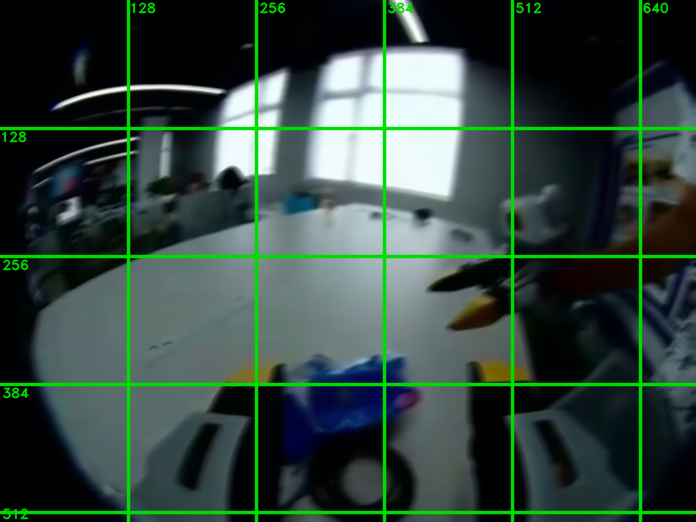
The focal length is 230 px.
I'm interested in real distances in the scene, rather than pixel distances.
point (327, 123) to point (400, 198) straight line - 4.3 feet
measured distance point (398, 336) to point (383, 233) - 2.5 feet
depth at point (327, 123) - 7.7 feet
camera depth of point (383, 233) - 3.6 feet
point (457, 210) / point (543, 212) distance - 6.8 feet
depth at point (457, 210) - 6.9 feet
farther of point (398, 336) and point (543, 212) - point (398, 336)
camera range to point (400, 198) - 7.5 feet
